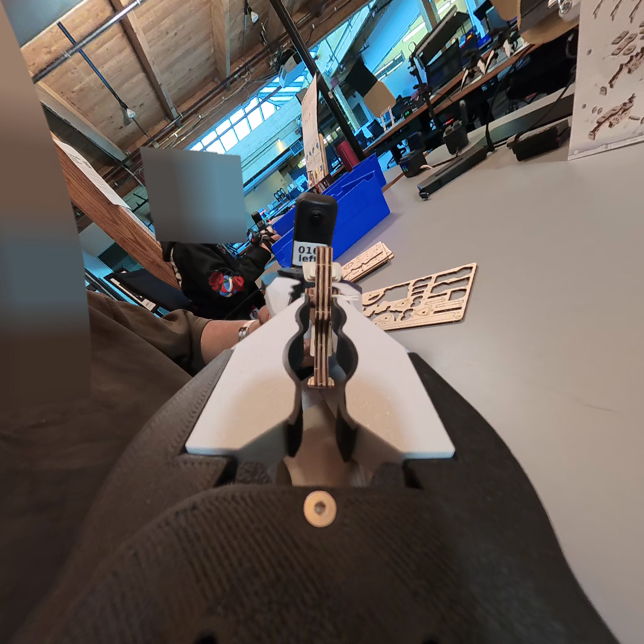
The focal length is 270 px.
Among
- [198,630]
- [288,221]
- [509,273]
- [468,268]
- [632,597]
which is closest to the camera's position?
[198,630]

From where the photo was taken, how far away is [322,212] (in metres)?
0.288

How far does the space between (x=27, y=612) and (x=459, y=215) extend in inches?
21.93

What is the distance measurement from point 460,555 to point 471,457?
0.075ft

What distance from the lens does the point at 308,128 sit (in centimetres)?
133.3

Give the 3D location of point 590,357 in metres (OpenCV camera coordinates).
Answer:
(0.162, 0.021, 0.163)

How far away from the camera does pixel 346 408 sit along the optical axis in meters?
0.074

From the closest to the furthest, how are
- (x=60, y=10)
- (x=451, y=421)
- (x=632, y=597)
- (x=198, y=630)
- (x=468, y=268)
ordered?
(x=198, y=630), (x=451, y=421), (x=632, y=597), (x=468, y=268), (x=60, y=10)

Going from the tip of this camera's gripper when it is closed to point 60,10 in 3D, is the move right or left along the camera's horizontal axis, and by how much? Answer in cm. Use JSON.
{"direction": "left", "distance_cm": 147.4}

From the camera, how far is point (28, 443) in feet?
0.636

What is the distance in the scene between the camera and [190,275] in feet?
3.585

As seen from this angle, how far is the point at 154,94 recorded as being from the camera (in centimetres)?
430.2

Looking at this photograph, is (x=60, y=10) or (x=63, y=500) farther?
(x=60, y=10)

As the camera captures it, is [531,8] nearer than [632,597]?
No

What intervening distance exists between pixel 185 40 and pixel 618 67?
18.337 ft

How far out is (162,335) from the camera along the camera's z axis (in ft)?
1.280

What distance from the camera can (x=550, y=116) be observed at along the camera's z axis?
48.2 centimetres

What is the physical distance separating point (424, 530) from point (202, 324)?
454 mm

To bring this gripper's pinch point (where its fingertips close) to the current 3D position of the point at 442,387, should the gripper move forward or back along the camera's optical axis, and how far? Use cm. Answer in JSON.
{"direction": "back", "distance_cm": 7.2}

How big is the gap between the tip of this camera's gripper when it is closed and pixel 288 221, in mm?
1210

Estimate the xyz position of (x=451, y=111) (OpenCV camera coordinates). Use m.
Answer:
(0.932, -1.513, 1.942)

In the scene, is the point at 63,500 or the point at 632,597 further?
the point at 63,500

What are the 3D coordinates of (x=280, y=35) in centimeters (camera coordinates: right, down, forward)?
(-72.9, -508.8, 479.1)

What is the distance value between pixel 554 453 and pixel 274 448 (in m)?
0.155

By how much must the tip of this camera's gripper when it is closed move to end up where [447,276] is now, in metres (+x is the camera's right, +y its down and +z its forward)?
(0.148, -0.039, 0.164)

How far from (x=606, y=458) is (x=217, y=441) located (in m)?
0.174

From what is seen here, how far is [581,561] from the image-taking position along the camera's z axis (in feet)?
0.361
